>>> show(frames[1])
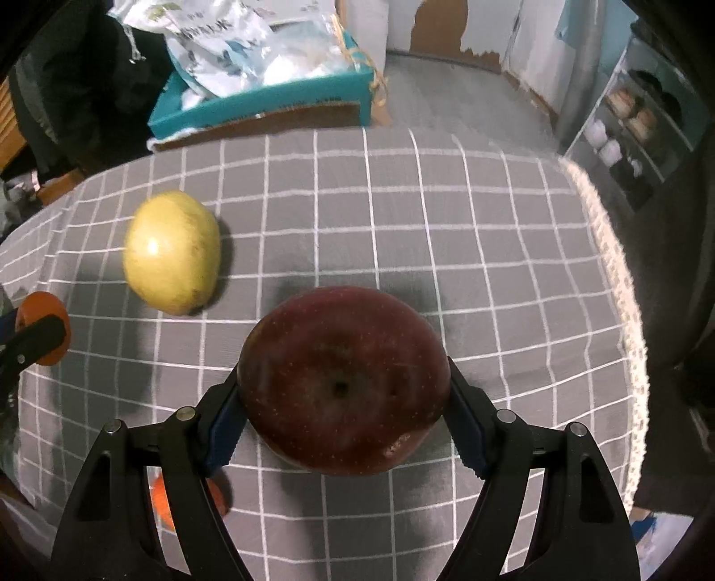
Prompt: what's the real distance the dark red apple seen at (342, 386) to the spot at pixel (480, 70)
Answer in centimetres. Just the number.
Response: 176.6

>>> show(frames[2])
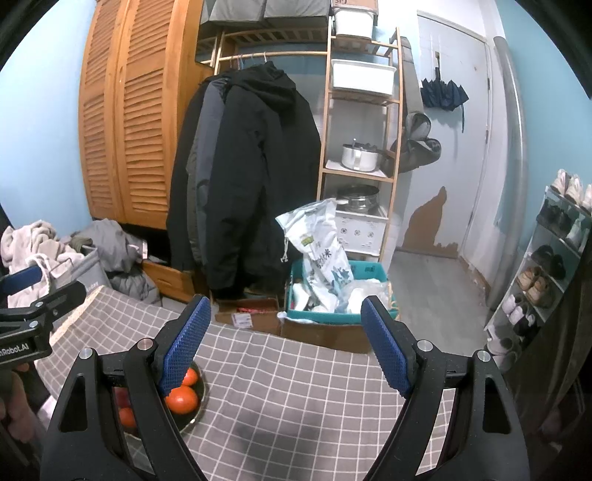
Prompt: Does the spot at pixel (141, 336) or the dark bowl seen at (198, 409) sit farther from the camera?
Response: spot at pixel (141, 336)

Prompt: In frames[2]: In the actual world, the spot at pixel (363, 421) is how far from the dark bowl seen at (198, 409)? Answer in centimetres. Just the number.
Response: 32.7

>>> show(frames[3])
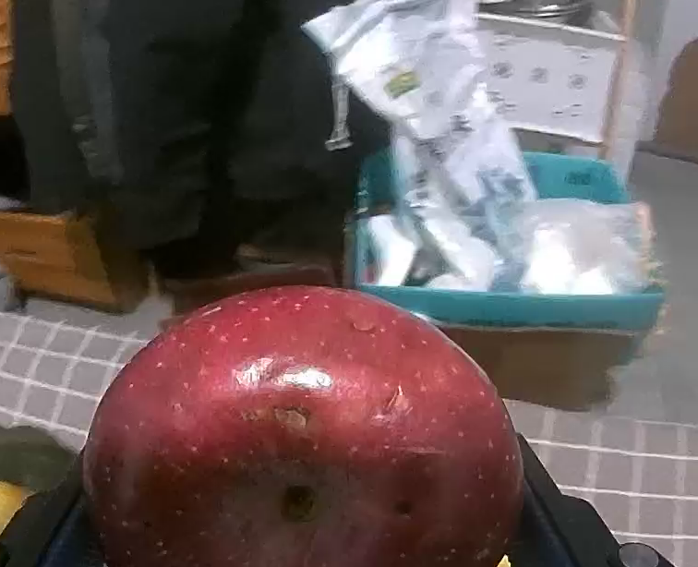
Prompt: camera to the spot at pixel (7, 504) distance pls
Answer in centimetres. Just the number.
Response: 31.9

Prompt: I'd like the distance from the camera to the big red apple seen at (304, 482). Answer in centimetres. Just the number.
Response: 7.7

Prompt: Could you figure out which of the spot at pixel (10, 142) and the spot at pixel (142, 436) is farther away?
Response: spot at pixel (10, 142)

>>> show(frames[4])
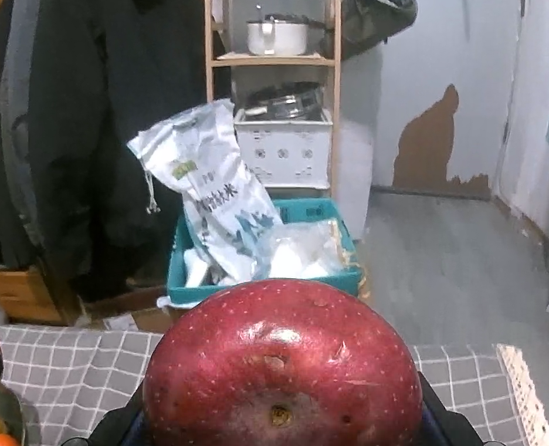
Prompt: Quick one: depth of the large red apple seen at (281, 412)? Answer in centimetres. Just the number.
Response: 7.3

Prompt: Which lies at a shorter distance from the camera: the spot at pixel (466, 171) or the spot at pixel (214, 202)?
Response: spot at pixel (214, 202)

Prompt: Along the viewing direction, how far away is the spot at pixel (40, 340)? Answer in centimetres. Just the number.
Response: 45.8

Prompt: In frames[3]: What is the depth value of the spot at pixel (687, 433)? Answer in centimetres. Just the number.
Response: 39.6

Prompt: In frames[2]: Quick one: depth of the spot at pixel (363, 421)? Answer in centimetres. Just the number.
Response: 33.5

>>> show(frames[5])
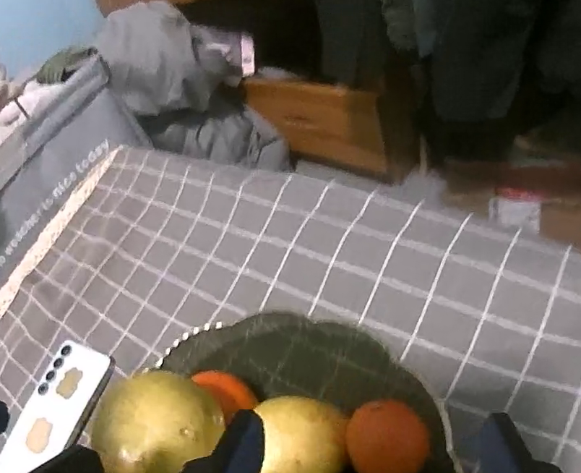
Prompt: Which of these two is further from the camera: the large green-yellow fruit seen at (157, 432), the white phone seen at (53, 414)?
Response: white phone

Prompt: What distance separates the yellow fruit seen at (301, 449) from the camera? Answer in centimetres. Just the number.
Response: 21.1

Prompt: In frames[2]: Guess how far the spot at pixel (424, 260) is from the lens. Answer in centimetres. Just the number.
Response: 158.2

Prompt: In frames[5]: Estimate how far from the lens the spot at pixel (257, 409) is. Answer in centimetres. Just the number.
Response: 23.1

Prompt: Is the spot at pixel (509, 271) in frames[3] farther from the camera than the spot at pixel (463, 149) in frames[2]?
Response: no

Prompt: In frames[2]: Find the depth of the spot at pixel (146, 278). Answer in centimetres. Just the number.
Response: 100.1

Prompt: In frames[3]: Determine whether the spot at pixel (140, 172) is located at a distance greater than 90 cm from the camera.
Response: no

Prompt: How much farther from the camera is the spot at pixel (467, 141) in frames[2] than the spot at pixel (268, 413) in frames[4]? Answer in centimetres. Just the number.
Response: 111.3

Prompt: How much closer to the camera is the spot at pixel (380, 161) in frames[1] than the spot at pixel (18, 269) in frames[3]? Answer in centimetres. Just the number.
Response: 78.1

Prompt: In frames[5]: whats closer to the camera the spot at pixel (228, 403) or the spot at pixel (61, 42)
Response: spot at pixel (228, 403)

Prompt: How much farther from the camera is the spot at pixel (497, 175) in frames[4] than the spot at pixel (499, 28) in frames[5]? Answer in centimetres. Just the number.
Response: 126.0

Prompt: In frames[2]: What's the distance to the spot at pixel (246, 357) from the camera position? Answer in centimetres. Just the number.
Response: 45.5

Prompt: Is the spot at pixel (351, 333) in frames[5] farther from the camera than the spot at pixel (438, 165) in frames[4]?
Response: no

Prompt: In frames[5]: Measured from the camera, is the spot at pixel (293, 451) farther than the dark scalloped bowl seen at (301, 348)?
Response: no

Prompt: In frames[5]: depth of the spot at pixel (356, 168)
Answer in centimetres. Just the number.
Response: 89.9

